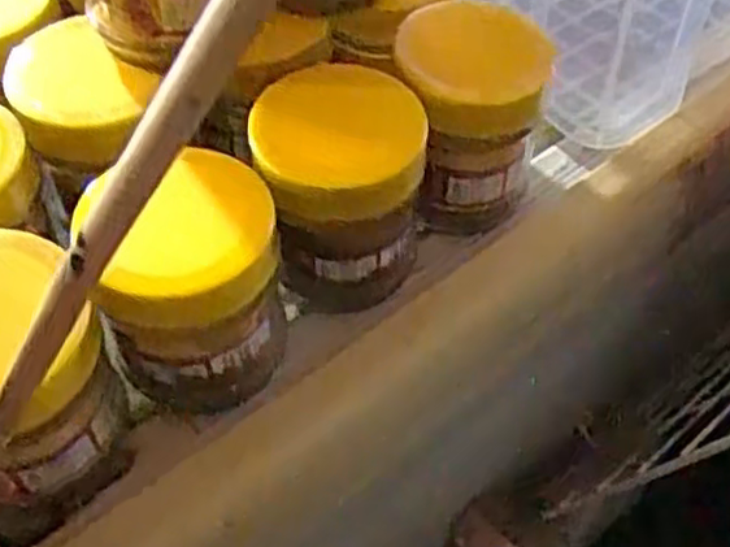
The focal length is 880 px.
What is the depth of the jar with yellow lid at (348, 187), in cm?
36.2
